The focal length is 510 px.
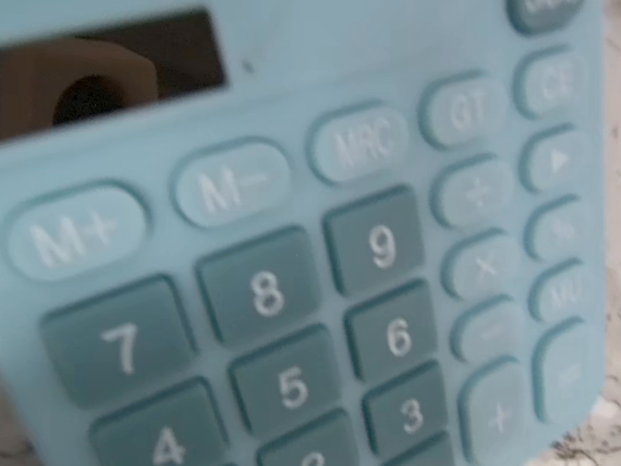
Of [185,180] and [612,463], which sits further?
[612,463]

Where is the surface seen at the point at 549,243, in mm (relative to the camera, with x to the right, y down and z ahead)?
(43, 2, 88)

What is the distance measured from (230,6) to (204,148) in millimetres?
16

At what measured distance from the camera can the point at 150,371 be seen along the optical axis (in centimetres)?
6.7

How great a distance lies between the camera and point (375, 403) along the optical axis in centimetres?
8.0

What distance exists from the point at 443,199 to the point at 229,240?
0.111ft

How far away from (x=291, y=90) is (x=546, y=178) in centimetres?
4.6

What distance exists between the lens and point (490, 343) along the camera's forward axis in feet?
0.286

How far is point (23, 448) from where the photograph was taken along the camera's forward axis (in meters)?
0.089

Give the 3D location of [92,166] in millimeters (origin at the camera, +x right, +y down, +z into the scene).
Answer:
(-25, -7, 63)

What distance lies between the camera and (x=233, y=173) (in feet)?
0.224

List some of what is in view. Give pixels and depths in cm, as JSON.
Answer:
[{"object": "light-blue calculator", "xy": [245, 300], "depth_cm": 7.1}]

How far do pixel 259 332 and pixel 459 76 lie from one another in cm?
4.7

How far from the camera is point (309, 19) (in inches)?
2.76

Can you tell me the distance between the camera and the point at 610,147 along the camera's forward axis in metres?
0.138

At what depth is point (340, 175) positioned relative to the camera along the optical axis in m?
0.073

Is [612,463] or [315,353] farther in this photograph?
[612,463]

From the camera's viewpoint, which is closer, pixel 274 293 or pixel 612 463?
pixel 274 293
